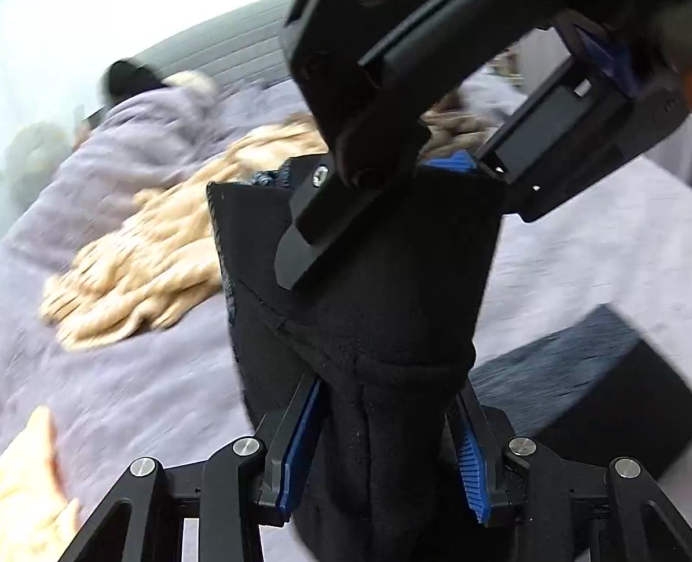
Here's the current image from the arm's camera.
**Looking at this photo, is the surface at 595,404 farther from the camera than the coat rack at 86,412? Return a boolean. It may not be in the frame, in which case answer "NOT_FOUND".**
NOT_FOUND

**Could you estimate how far the lavender bed cover at 645,266 is from the camera in centimetres? Number only. It may not be in the frame, in which case answer "NOT_FOUND".**
32.0

**Tell which is farther away: the surface at 258,454 or the surface at 636,294.**
surface at 636,294

